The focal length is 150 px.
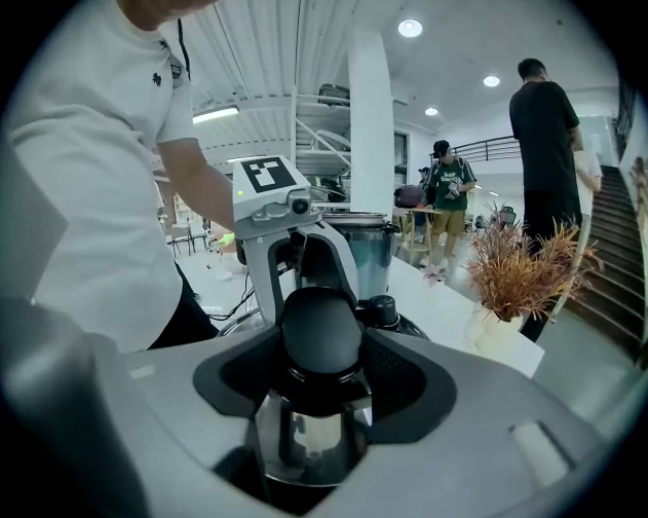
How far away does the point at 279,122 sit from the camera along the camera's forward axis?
2.615 meters

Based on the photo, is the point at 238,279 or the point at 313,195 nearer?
the point at 313,195

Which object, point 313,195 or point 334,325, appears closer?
point 334,325

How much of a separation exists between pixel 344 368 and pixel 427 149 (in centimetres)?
856.5

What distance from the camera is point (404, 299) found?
382 mm

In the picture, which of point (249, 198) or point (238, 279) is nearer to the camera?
point (249, 198)

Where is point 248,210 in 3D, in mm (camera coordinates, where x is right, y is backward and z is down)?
(-82, -154, -53)

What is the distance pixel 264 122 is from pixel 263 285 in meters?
3.960

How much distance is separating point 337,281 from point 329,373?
0.096m

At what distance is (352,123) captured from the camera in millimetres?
917

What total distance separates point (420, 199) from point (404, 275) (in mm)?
1451

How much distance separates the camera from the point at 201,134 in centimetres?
241.8

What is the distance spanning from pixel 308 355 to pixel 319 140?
1323 millimetres

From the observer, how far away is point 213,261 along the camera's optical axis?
2772 millimetres

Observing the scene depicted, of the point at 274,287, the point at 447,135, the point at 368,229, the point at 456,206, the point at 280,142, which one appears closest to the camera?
the point at 274,287

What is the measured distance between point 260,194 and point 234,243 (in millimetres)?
2958

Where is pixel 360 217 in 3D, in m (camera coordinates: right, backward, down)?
(0.069, -0.279, -0.078)

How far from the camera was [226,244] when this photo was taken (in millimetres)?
2629

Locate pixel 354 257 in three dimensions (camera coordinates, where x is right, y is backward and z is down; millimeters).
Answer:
(57, -286, -3)

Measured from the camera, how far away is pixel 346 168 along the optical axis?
1.518m

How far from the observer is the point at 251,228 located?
6.07 inches

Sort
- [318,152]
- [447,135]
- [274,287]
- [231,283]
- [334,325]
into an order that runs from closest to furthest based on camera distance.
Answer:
1. [334,325]
2. [274,287]
3. [318,152]
4. [231,283]
5. [447,135]

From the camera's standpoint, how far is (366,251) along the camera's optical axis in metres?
0.280
